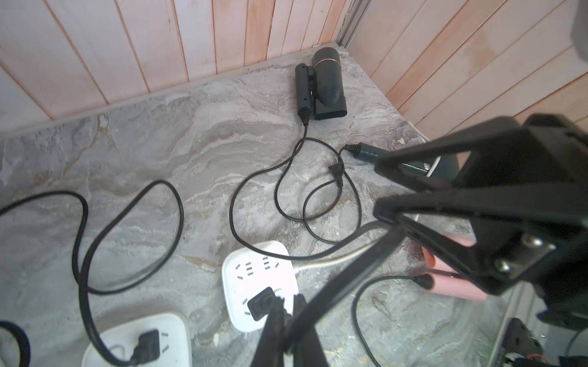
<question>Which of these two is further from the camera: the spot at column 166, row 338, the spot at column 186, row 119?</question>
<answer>spot at column 186, row 119</answer>
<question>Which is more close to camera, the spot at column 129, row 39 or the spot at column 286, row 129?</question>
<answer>spot at column 129, row 39</answer>
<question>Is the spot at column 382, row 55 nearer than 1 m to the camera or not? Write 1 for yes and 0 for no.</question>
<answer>1</answer>
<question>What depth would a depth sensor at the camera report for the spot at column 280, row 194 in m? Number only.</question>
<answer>0.368</answer>
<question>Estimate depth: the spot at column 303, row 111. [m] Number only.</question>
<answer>0.424</answer>
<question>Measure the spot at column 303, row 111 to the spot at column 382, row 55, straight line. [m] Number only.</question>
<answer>0.337</answer>
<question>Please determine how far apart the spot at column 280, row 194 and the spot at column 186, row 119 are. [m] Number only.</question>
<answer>0.210</answer>
